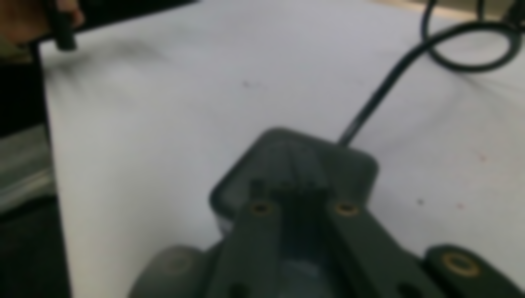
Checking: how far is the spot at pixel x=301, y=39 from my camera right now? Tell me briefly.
About 36.9 centimetres from the camera.
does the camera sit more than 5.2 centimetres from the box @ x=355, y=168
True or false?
True
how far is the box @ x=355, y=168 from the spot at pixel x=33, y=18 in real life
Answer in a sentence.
My estimate is 41.3 centimetres.
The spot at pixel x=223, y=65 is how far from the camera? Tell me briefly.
About 33.2 centimetres.
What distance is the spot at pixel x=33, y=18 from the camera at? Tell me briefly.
32.4 centimetres.
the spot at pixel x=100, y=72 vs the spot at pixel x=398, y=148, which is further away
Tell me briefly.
The spot at pixel x=100, y=72, by depth.
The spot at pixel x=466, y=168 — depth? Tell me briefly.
18.6 centimetres from the camera.
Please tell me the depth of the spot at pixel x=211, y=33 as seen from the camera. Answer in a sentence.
Its depth is about 41.4 centimetres.
